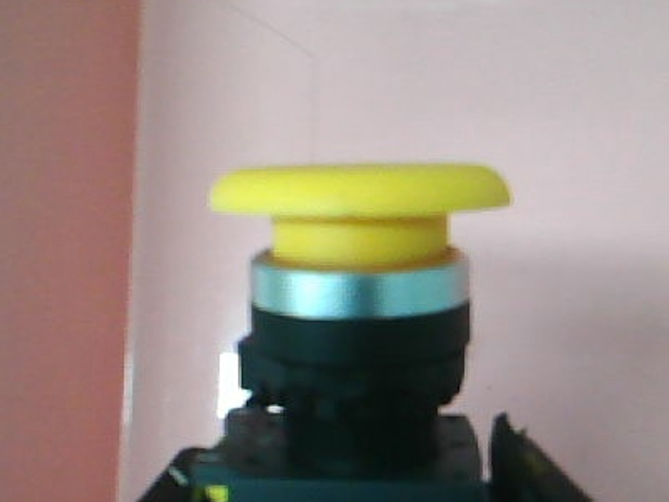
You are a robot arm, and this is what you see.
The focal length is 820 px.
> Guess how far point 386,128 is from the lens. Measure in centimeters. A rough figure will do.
Close to 26 cm.
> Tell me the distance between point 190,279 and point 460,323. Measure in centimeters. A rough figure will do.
About 18 cm, straight-line.
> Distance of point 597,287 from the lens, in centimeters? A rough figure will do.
That's 24 cm.
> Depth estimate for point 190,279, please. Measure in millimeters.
Somewhere near 264 mm.
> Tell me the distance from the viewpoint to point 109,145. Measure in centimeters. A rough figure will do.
25 cm or so.
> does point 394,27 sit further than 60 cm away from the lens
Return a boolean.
False
